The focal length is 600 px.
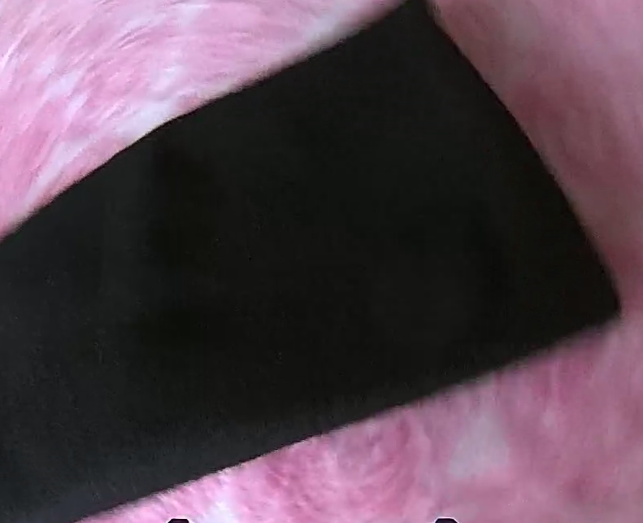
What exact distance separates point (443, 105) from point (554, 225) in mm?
87

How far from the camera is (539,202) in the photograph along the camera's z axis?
0.831 ft

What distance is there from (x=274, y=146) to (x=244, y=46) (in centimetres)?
13.9

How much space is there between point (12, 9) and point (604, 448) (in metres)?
0.783

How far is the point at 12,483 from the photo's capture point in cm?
29.2

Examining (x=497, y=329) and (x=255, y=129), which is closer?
(x=497, y=329)

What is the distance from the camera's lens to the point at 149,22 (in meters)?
0.497

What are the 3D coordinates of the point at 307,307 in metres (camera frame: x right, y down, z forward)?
(-0.006, 0.020, 0.273)

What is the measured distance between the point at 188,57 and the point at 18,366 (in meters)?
0.259

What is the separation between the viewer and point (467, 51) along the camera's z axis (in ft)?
1.143

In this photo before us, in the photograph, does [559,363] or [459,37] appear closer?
[559,363]

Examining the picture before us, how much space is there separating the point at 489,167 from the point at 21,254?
291 mm

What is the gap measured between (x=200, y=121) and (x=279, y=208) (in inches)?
3.80

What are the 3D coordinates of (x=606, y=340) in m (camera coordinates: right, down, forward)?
(0.121, 0.029, 0.237)

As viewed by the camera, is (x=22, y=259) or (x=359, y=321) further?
(x=22, y=259)

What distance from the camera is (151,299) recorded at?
0.307m

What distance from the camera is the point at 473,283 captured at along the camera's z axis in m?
0.248

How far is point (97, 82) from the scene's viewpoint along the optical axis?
0.480 meters

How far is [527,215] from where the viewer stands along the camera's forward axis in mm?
253

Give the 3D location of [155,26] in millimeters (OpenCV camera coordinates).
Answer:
(-138, -209, 489)

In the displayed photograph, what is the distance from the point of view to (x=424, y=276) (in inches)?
10.16
